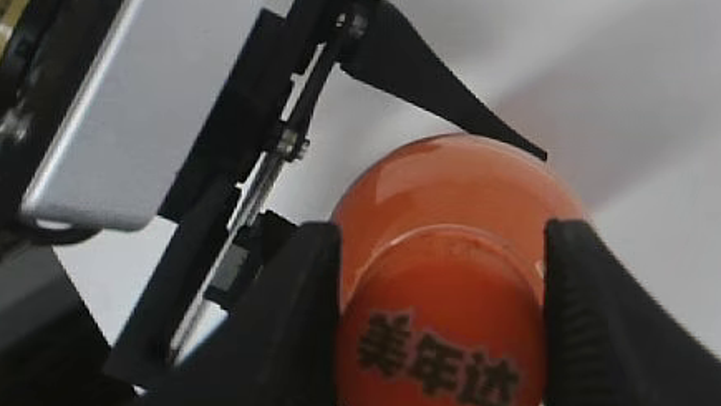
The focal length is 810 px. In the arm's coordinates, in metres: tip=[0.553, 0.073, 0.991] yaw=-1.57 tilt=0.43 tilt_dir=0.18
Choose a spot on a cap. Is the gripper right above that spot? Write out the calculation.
Cap: at (445, 372)
Spot straight below the gripper: (445, 285)
Offset right in the image: about 0.001 m
Offset up in the image: about -0.009 m
Image right, in the arm's axes = (cos(yaw), sin(yaw)) = (cos(-1.57), sin(-1.57)) = (0.001, -1.000)
Image up, in the arm's axes = (-sin(yaw), cos(yaw)) = (1.000, 0.001)
Move = offset right * image right + offset up * image up = 0.001 * (0.001, -1.000) + (-0.009) * (1.000, 0.001) = (-0.009, -0.001) m
Goal = tip + move = (0.553, 0.073) + (-0.009, -0.001) = (0.544, 0.072) m
Length of the move = sqrt((-0.009)^2 + (-0.001)^2) = 0.009 m
Lined up (within 0.02 m)? 0.009 < 0.02, so yes
